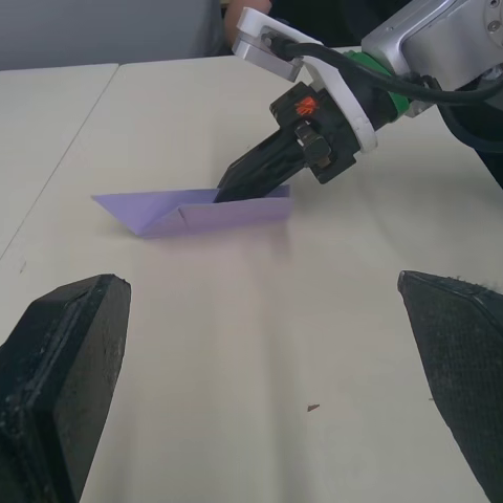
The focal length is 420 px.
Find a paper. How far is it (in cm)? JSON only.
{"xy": [175, 212], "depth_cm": 29.3}
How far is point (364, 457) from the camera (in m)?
0.192
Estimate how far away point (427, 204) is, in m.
0.314
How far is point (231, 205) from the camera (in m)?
0.294
